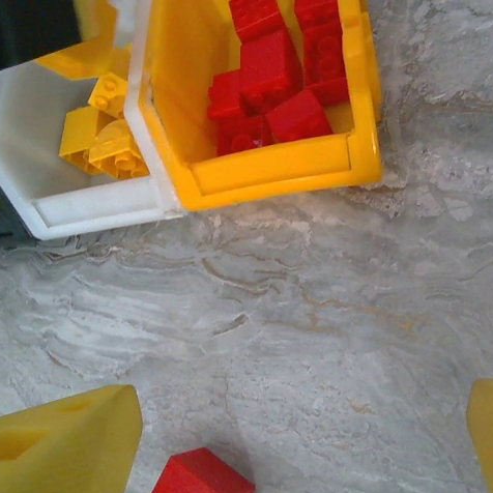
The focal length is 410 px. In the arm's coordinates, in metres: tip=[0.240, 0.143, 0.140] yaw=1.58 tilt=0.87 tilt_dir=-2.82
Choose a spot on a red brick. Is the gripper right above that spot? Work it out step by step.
Red brick: pixel (203, 477)
Where the gripper would land: (389, 402)
Error right in the picture ~ -0.088 m
Error up in the picture ~ -0.032 m
Picture right, in the arm's axes = (cos(yaw), sin(yaw)) = (cos(1.58), sin(1.58)) = (-0.009, 1.000)
Picture up, in the arm's axes = (-sin(yaw), cos(yaw)) = (-1.000, -0.009)
Move = error right * picture right + error up * picture up = -0.088 * (-0.009, 1.000) + (-0.032) * (-1.000, -0.009) = (0.033, -0.088) m
New position = tip + move = (0.240, 0.143) + (0.033, -0.088) = (0.273, 0.055) m
Length of the move = sqrt(0.033**2 + (-0.088)**2) = 0.094 m
Lined up (within 0.02 m)? 0.094 >= 0.02, so no
